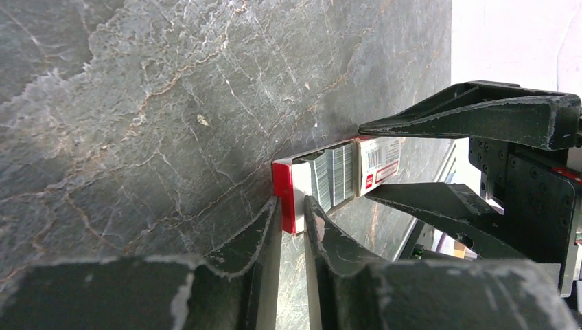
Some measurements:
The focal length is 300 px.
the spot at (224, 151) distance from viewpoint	0.126 m
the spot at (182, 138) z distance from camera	0.110 m
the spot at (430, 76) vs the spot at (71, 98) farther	the spot at (430, 76)
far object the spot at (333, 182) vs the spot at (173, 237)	the spot at (333, 182)
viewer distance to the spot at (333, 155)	0.172 m
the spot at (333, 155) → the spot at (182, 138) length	0.089 m
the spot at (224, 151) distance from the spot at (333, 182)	0.074 m
